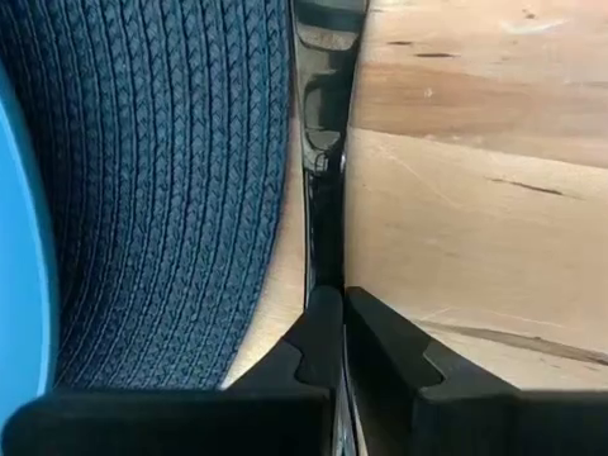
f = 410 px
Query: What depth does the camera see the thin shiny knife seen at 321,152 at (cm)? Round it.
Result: The depth is 10 cm.
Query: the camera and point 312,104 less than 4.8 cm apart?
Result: No.
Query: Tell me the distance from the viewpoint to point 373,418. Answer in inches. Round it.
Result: Somewhere near 3 in.
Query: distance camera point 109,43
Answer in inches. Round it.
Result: Roughly 4 in.
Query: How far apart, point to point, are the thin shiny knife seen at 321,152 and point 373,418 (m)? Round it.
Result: My estimate is 0.06 m.
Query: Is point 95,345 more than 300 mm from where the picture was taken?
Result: No.
